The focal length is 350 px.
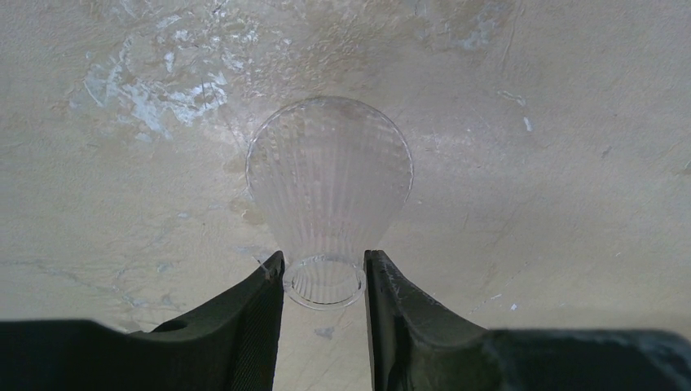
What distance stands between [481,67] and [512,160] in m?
0.059

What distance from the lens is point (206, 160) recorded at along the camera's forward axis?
0.638 ft

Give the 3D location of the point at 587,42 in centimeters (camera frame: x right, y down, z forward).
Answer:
(11.2, -7.4, 16.4)

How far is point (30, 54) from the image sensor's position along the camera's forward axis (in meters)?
0.161

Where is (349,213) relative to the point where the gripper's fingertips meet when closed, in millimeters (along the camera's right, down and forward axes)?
(7, -16, 66)

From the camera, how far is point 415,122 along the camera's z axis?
0.605ft

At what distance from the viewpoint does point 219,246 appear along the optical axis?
23.1 centimetres

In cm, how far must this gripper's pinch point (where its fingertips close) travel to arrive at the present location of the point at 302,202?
6.7

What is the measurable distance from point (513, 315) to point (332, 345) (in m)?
0.151

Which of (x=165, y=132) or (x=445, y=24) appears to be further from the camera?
(x=165, y=132)

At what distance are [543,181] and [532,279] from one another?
88mm

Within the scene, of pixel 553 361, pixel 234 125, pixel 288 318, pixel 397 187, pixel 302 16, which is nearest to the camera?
pixel 553 361

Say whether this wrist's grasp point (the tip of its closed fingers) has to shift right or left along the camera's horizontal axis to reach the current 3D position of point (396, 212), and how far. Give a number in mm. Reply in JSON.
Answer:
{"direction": "right", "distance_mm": 36}

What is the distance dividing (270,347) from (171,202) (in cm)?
14.4

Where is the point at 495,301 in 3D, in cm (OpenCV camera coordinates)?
(11.2, 8.0, 26.9)

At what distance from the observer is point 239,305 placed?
8.8 cm

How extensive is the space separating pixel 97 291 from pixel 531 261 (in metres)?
0.314

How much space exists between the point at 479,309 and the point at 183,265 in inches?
8.78

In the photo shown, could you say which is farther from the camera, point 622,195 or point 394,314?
point 622,195

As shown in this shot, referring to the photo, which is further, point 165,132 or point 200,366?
point 165,132

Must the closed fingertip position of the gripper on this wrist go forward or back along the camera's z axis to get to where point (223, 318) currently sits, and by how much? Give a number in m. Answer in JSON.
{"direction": "back", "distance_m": 0.069}

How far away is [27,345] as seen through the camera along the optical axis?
3.2cm

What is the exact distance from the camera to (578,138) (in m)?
0.192

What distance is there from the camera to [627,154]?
7.80 inches

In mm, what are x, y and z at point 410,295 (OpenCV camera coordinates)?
(16, 27, 97)

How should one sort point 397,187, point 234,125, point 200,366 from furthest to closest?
point 397,187, point 234,125, point 200,366

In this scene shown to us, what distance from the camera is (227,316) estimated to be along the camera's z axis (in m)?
0.081
